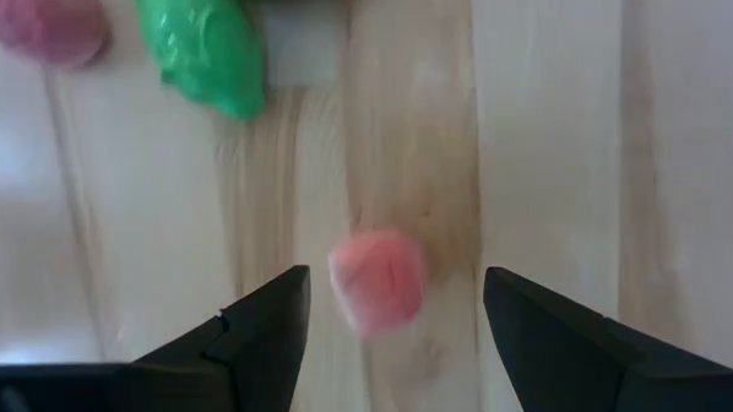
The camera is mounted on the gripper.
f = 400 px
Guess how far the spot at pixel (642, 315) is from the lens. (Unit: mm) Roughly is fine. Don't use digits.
One hundred fifty millimetres
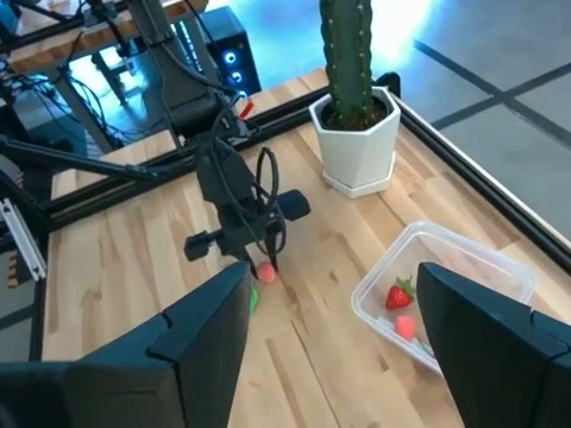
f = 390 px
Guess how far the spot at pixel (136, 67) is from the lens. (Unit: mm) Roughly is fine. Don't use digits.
Two thousand six hundred ninety-four millimetres
